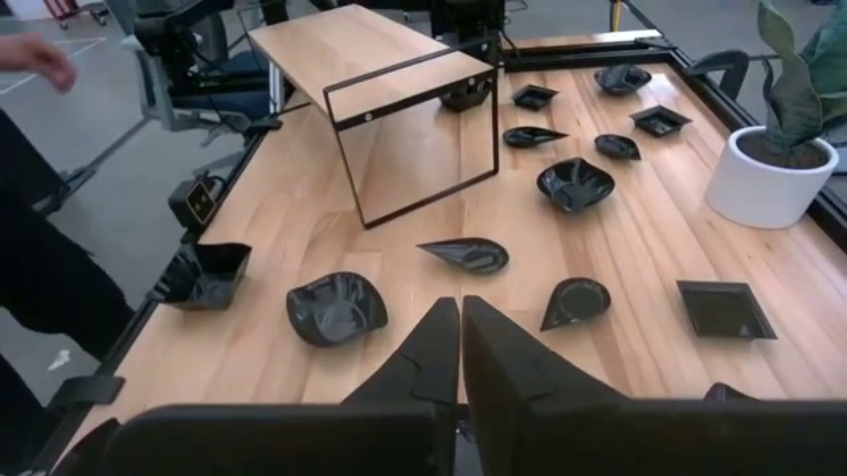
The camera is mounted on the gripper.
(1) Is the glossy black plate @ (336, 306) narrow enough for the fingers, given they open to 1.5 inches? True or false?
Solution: False.
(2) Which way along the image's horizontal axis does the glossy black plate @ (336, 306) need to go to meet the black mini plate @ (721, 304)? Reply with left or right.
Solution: right
